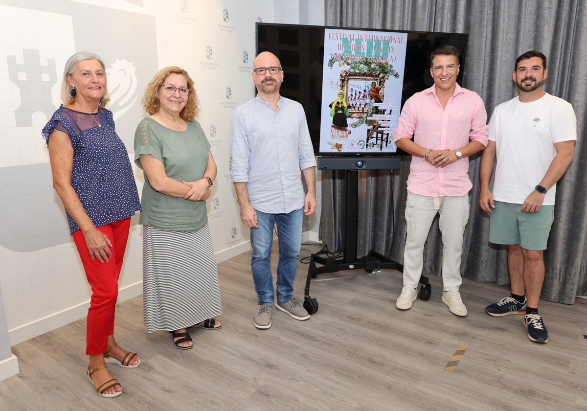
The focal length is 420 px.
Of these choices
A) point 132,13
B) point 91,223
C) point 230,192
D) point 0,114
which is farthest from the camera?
point 230,192

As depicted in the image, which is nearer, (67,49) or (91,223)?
(91,223)

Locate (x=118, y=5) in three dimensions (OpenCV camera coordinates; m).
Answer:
(-1.18, -1.35, 2.82)

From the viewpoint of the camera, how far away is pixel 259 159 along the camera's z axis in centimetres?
244

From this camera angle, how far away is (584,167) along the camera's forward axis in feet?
9.30

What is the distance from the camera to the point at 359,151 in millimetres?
3092

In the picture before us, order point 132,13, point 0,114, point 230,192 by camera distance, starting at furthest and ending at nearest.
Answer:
point 230,192 → point 132,13 → point 0,114

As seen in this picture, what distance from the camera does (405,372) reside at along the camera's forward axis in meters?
2.17

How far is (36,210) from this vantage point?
253 centimetres

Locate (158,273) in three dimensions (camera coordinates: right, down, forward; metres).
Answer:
(-0.76, 0.38, 2.34)

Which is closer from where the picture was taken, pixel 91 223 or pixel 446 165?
pixel 91 223

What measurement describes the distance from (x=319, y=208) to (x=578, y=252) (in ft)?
7.64

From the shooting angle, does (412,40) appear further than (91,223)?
Yes

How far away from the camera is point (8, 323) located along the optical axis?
8.13 feet

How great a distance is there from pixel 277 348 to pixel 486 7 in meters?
2.79

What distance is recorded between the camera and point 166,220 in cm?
227

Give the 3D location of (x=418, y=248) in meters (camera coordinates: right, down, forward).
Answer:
(0.85, 0.29, 2.84)

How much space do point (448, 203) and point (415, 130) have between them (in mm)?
532

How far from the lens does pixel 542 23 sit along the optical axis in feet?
9.32

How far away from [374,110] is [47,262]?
2.40 meters

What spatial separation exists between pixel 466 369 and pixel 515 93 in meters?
2.00

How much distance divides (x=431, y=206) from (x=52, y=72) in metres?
2.49

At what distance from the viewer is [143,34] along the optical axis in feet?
9.81
